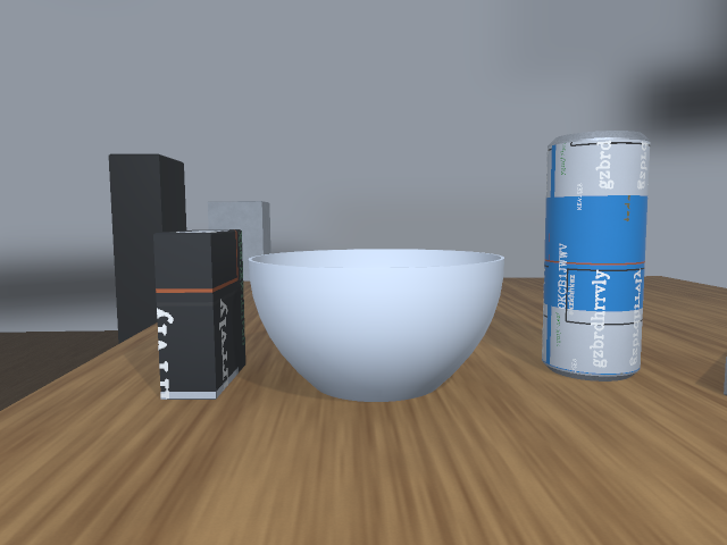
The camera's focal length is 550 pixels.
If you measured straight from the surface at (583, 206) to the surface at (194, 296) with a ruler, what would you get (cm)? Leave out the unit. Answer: 21
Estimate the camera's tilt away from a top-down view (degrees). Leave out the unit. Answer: 84
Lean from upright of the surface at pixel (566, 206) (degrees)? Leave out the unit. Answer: 0
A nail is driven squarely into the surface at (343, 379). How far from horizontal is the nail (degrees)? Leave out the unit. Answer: 39
